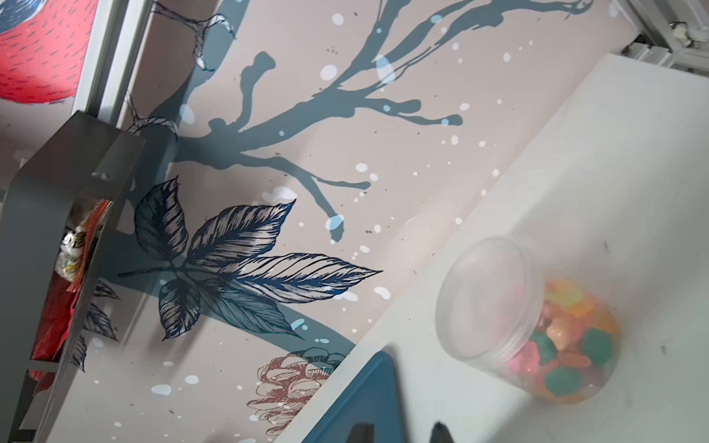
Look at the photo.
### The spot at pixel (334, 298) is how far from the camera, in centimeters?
The depth is 56 cm.

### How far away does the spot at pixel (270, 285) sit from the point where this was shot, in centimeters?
56 cm, roughly.

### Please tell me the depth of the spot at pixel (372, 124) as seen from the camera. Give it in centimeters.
I'd estimate 44 cm.

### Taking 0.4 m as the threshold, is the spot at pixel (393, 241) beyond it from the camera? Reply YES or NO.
YES.

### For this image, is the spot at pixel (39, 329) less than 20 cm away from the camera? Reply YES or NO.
NO.

